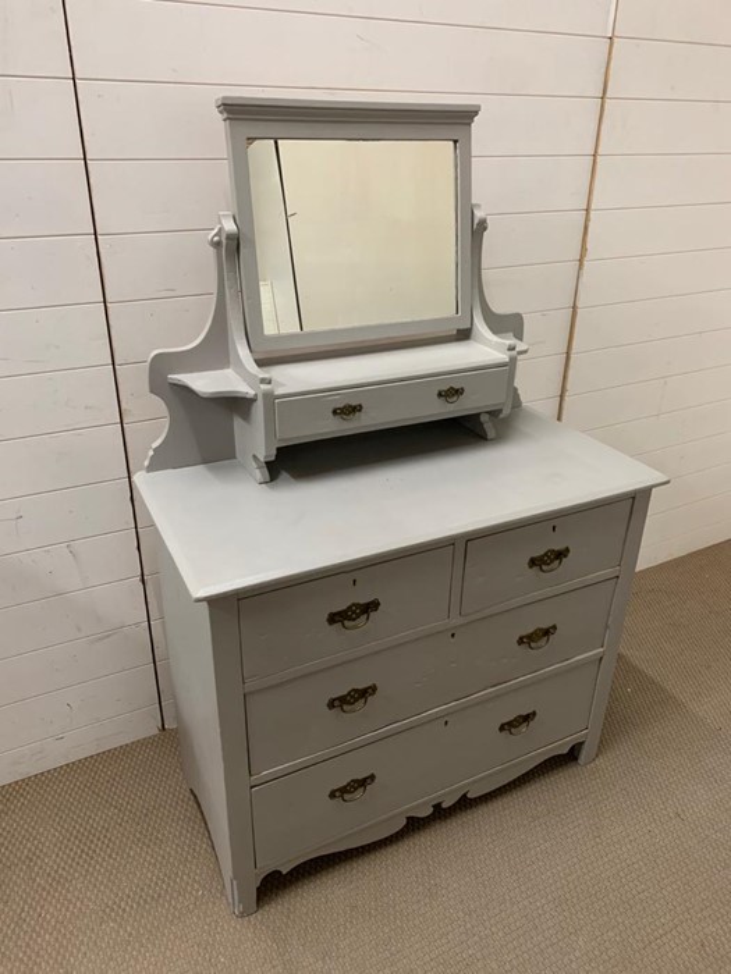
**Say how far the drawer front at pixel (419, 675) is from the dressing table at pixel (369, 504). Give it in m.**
Around 0.37 meters.

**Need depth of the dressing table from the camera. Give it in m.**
The camera is 1.93 meters from the dressing table.

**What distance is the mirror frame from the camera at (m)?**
Close to 1.94 meters.

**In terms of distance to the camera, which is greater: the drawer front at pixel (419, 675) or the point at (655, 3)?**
The more distant is the point at (655, 3).

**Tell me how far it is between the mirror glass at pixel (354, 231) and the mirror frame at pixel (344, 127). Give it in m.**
My estimate is 0.20 meters.

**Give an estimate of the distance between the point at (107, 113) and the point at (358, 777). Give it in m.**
They're about 1.41 meters apart.

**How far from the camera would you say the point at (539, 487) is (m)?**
About 2.02 meters from the camera.

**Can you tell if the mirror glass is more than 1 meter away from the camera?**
yep

